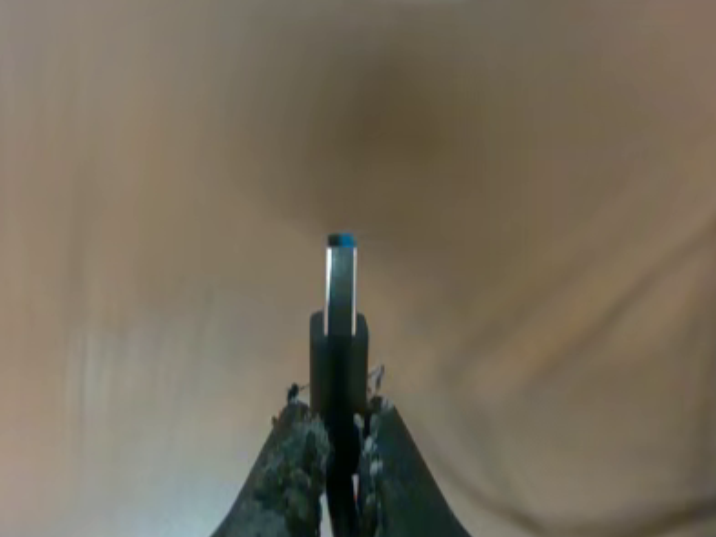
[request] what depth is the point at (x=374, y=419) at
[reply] 3.5 in.
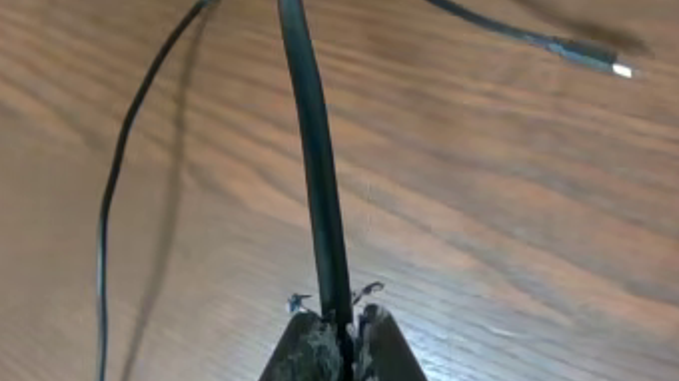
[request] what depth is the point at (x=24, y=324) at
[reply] 15.9 in.
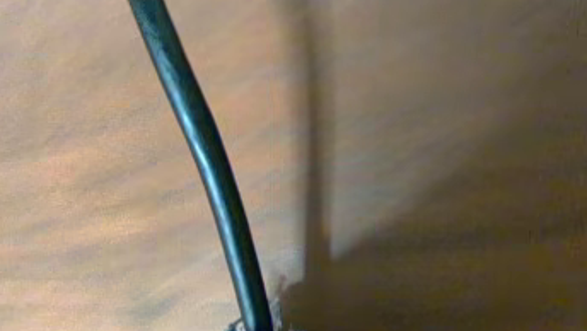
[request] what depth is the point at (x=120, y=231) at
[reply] 4.5 in.
